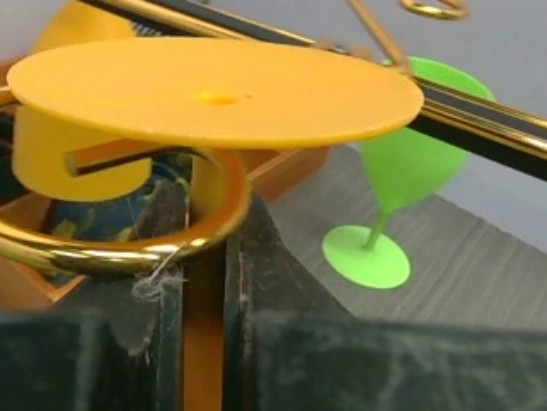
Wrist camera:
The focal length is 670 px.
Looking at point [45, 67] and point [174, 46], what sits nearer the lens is point [45, 67].
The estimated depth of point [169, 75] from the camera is 13 cm.
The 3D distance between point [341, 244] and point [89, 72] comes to 47 cm.
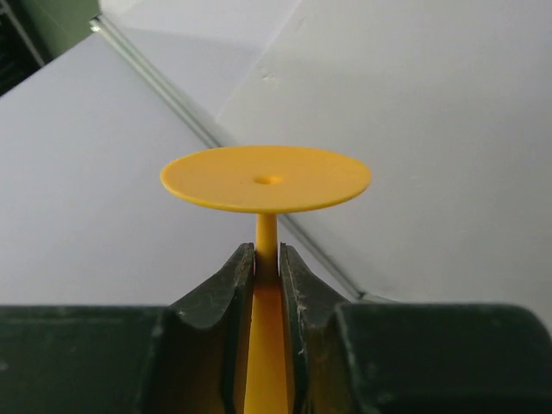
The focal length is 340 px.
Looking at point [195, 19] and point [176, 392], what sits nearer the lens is point [176, 392].
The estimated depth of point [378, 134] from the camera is 42 cm.
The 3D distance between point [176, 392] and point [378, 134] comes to 42 cm.
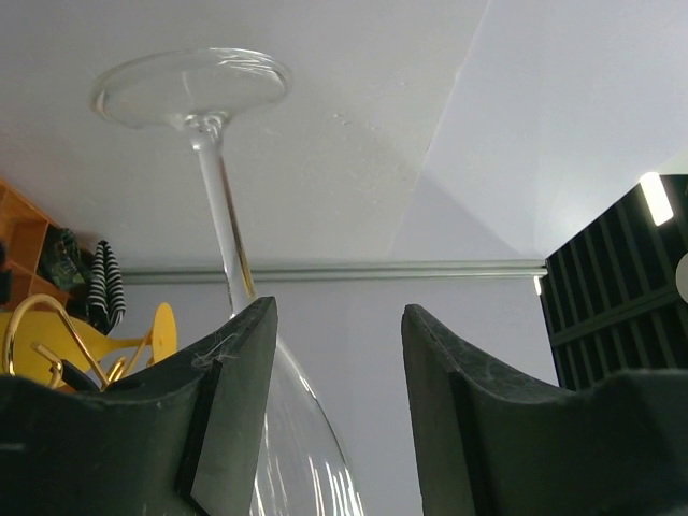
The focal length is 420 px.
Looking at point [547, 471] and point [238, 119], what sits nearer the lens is point [547, 471].
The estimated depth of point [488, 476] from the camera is 7 cm.
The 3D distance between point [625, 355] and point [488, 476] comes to 235 cm.
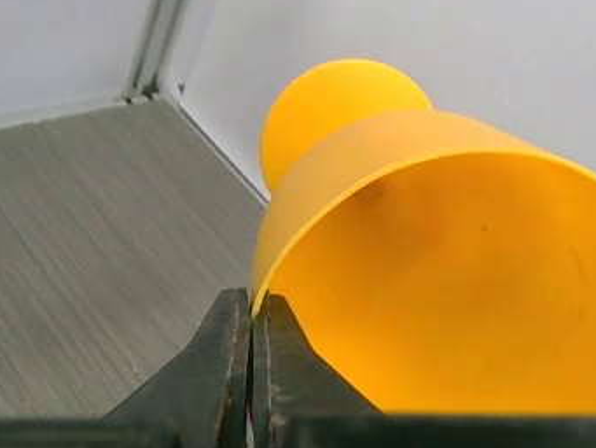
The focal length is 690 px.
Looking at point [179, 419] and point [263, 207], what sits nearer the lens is point [179, 419].
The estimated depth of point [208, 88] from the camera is 75 cm.
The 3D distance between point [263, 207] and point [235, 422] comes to 62 cm.
